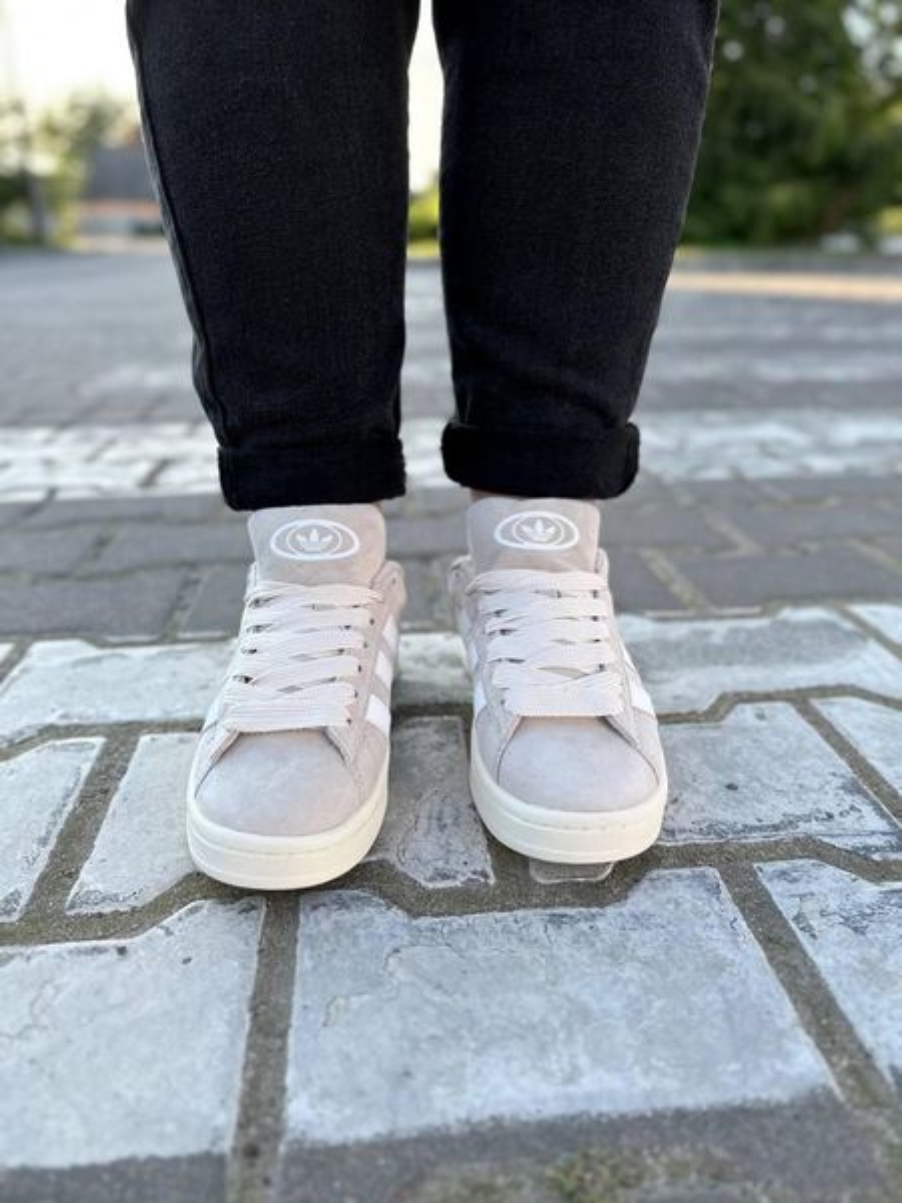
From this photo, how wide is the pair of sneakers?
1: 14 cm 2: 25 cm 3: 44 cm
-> 2
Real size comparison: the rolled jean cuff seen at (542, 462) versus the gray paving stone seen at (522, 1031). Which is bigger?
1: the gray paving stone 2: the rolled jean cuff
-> 1
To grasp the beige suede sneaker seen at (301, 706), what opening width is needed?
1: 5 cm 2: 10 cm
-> 2
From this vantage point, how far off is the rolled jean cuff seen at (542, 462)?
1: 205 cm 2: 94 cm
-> 2
